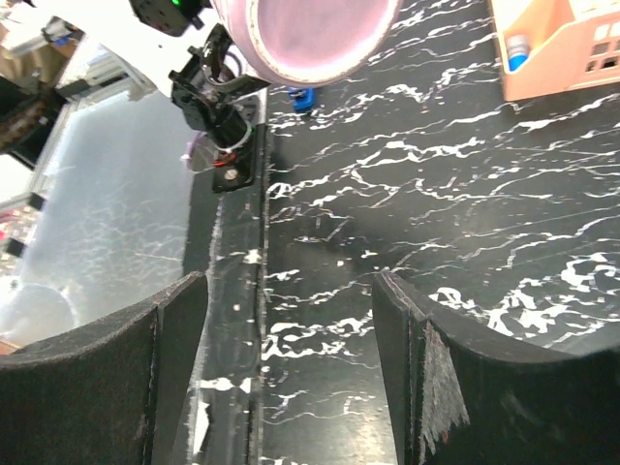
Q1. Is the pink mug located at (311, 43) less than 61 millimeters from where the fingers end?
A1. nope

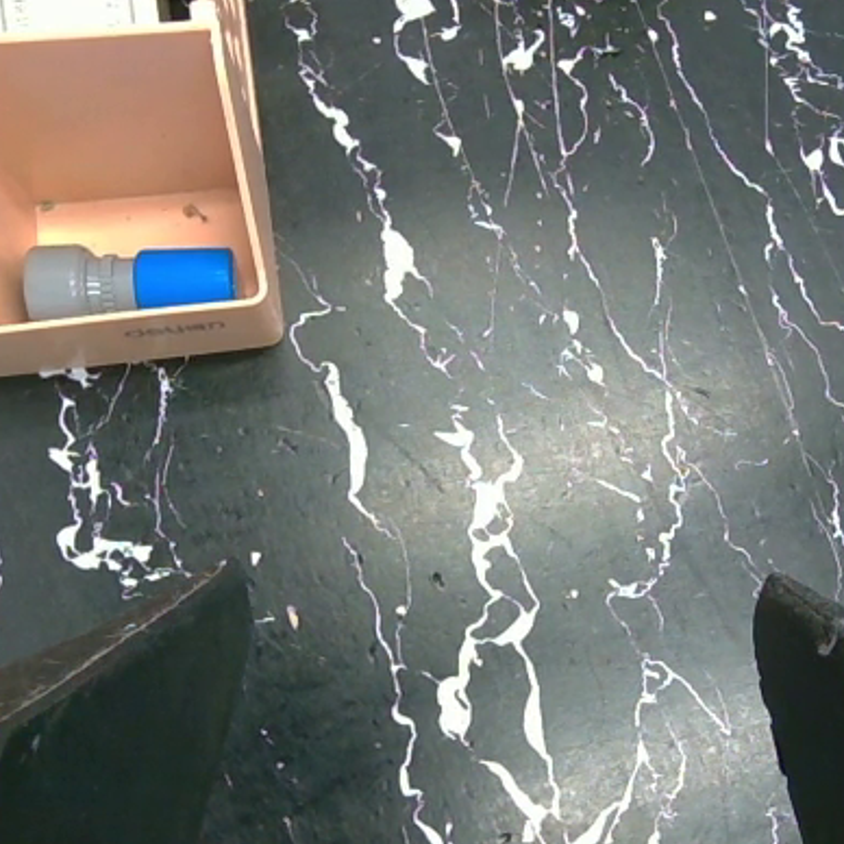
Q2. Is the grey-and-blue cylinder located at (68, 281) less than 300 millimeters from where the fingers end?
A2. yep

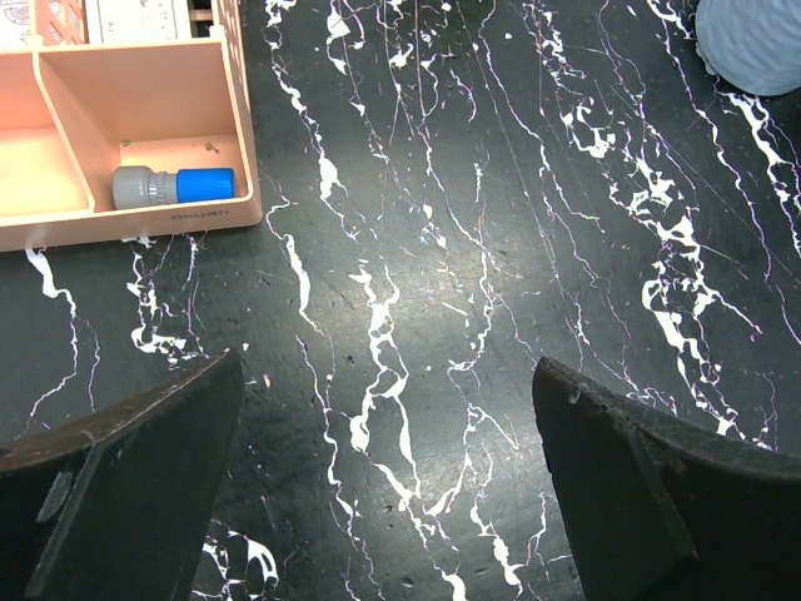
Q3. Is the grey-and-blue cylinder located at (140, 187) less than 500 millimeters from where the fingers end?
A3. yep

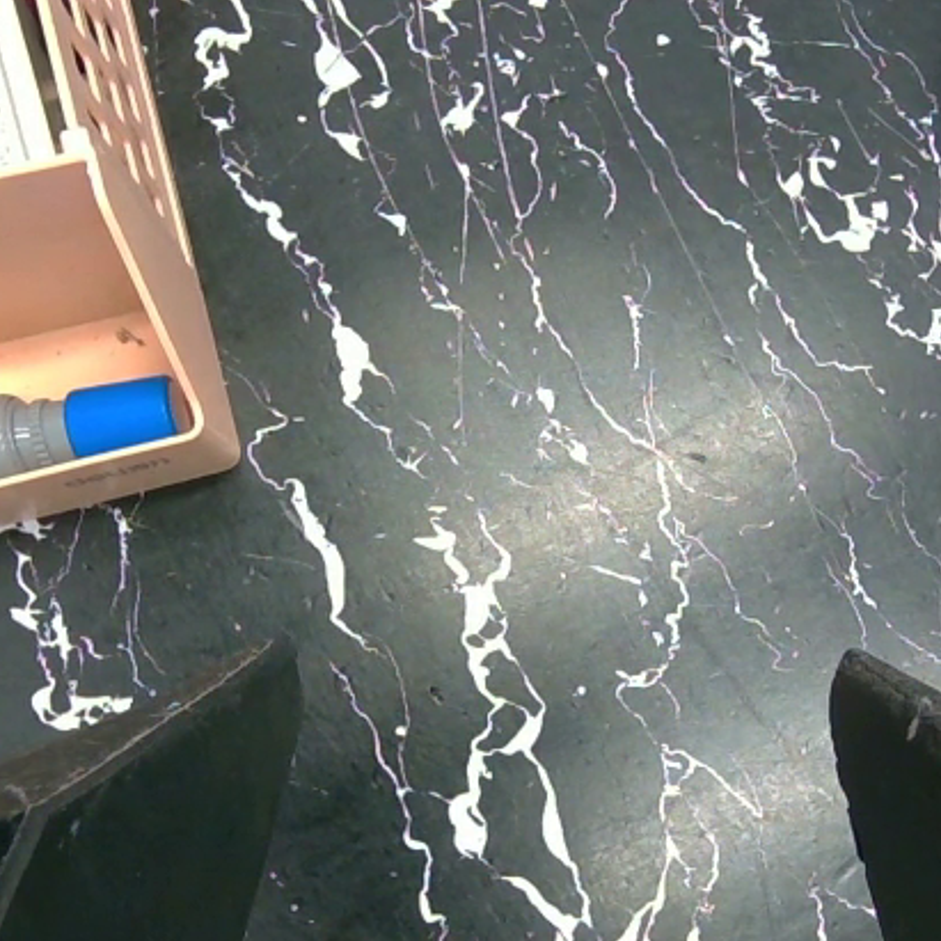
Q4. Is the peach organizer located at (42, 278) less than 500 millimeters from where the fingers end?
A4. yep

